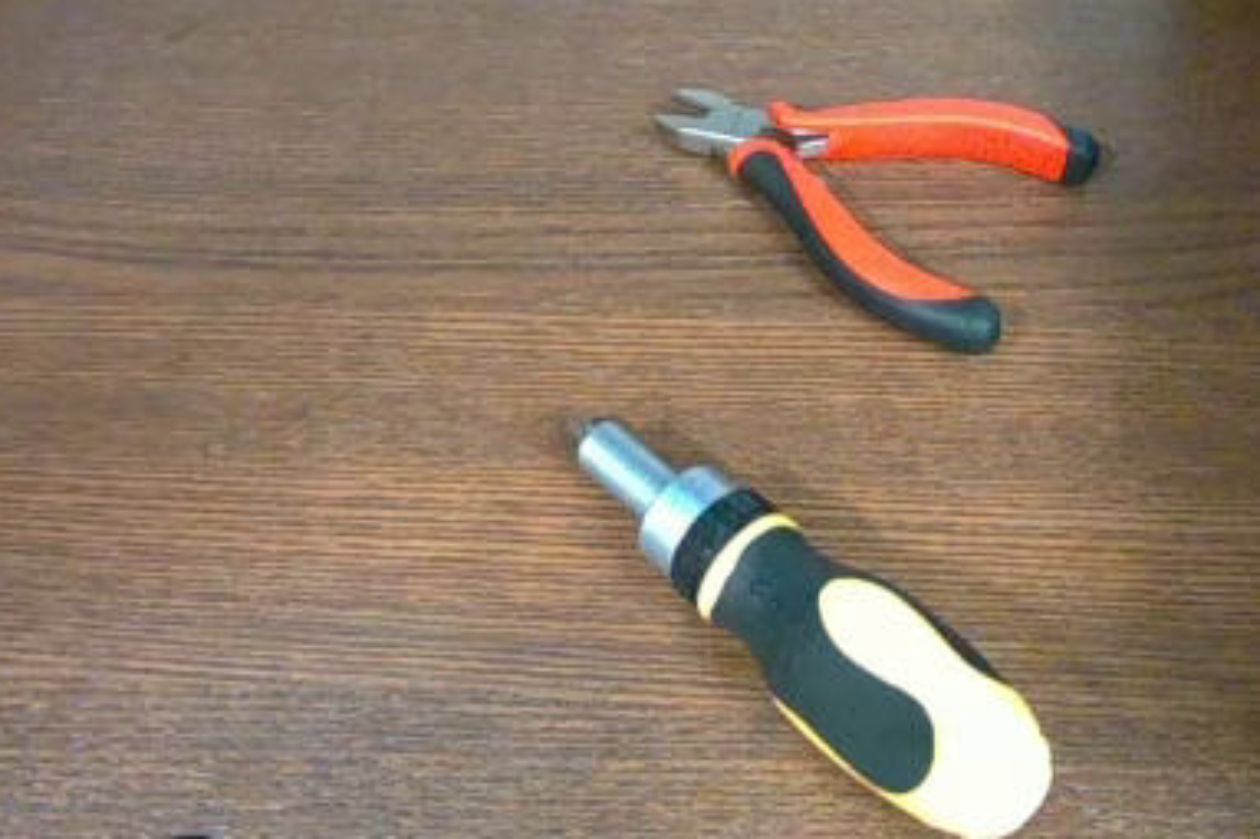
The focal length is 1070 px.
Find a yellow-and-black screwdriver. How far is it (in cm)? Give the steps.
Pixel: (817, 630)
Opposite edges: (763, 678), (853, 569)
Apparent span = √((853 − 763)² + (678 − 569)²) = 141 px
True span ≈ 2.4 cm
Distance from the camera = focal length × true span / apparent span = 1070 × 2.4 / 141 = 18.2 cm
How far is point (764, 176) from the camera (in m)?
0.26
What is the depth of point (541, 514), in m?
0.23
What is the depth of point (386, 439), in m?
0.24
